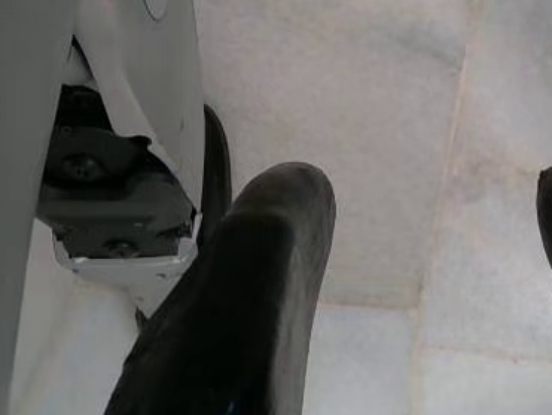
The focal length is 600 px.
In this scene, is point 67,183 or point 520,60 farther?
point 520,60

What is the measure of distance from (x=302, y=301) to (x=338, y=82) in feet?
1.459

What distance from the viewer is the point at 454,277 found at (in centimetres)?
52.2

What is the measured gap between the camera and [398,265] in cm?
51.9

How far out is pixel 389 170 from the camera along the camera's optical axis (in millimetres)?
511

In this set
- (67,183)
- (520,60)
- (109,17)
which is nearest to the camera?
(109,17)

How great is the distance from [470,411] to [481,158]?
22.4 centimetres

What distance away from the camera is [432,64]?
19.64 inches

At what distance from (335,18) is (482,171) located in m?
0.186

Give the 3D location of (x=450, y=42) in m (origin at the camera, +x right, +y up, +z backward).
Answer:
(0.151, 0.143, -0.495)

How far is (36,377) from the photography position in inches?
20.50

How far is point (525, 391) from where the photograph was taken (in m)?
0.535

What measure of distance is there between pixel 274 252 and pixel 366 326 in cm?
46.9

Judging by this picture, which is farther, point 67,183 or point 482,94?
point 482,94

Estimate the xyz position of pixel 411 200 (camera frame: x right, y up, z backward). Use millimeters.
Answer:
(119, 7, -515)

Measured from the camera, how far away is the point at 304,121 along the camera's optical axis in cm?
50.5

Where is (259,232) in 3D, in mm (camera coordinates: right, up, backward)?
(-2, -3, -73)

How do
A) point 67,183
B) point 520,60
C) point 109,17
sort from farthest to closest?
point 520,60 > point 67,183 > point 109,17

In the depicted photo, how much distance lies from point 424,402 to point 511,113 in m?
0.264

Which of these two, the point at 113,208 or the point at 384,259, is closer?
the point at 113,208

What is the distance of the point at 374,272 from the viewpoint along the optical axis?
519 millimetres

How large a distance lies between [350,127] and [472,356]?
0.229 meters

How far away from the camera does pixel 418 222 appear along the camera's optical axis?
0.517m
